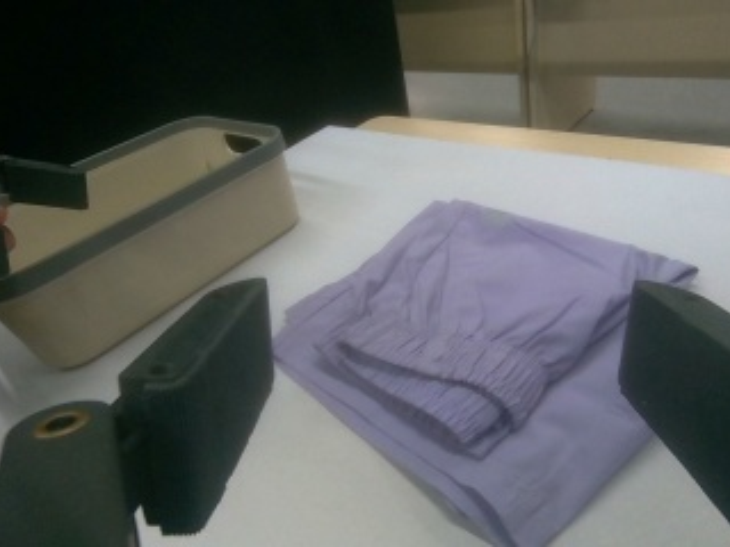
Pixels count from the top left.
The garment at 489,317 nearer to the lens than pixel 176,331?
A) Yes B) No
B)

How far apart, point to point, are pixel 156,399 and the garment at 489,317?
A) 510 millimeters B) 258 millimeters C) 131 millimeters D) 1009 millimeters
B)

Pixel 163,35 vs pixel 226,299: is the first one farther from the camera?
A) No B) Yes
B)

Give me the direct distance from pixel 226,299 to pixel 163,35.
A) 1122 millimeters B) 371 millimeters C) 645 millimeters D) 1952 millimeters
A)

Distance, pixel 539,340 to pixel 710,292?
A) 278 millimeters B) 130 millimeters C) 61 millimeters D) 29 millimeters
B)

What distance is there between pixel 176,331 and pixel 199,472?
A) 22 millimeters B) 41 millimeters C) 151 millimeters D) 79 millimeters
A)

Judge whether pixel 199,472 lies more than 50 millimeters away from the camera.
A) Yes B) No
A)

